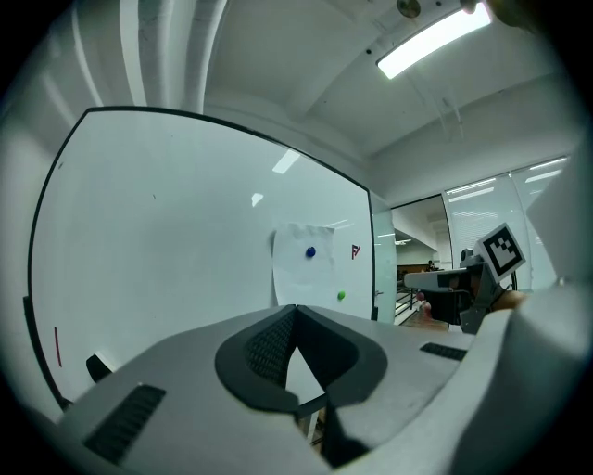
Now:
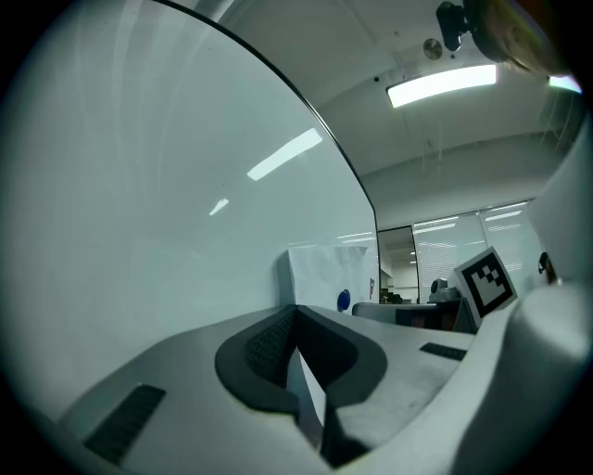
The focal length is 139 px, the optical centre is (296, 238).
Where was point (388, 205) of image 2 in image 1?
[416, 175]
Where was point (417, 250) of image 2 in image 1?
[450, 222]
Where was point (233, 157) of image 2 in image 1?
[251, 205]
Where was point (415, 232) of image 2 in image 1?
[448, 201]
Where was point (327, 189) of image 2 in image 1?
[298, 198]
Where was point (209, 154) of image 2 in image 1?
[245, 207]
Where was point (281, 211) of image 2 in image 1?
[270, 217]
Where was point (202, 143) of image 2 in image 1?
[242, 205]
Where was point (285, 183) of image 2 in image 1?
[271, 206]
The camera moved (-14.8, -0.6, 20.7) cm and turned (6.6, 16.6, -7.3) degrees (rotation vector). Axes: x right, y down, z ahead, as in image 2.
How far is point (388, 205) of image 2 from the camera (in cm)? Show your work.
Match in image 1: (416, 175)
Lens distortion: too large to triangulate
Depth ~ 224.8 cm
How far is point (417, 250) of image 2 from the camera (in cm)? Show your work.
Match in image 1: (450, 222)
Lens distortion: too large to triangulate
Depth ~ 180.5 cm
